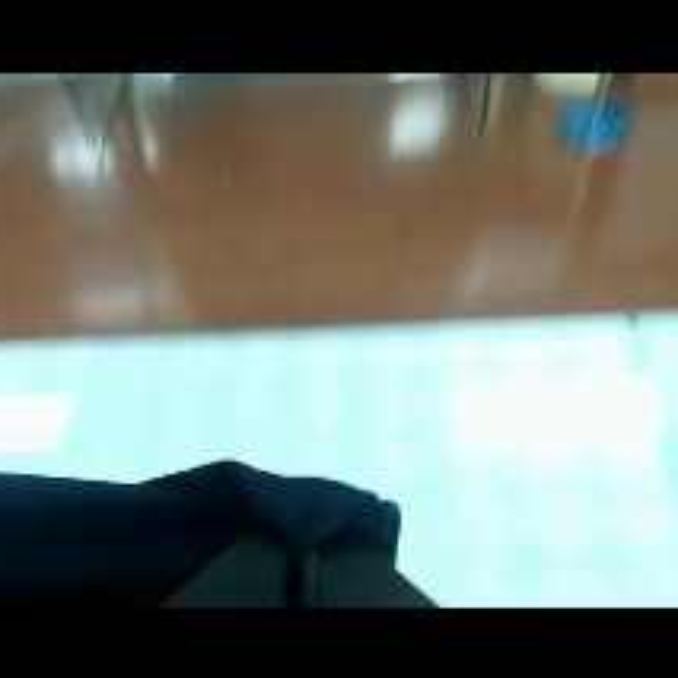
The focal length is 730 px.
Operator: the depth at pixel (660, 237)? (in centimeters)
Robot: Somewhere near 94.4 centimeters.
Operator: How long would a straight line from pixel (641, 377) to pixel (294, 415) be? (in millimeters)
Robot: Looks like 391 millimeters.
